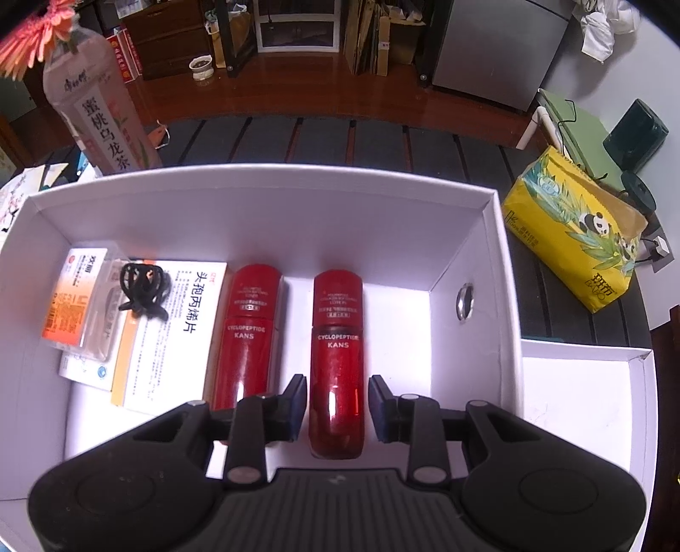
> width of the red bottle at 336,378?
Approx. 3.0 centimeters
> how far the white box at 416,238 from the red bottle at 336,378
Approx. 8.8 centimeters
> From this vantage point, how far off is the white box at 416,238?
Approx. 16.3 centimeters
